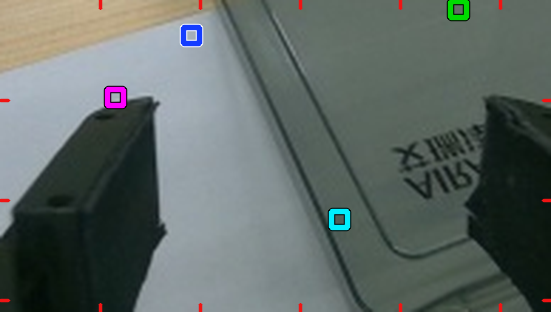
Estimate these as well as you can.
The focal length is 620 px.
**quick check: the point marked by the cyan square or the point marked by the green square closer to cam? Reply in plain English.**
Of the two, the point marked by the cyan square and the point marked by the green square, the one nearest the camera is the point marked by the cyan square.

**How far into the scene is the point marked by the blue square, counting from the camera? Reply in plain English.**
From where the picture was taken, the point marked by the blue square is about 0.17 m away.

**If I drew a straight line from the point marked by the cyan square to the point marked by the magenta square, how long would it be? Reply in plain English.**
The vector from the point marked by the cyan square to the point marked by the magenta square has a length of 0.07 m.

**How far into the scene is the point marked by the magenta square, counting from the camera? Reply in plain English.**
In this image, the depth of the point marked by the magenta square is roughly 0.17 m.

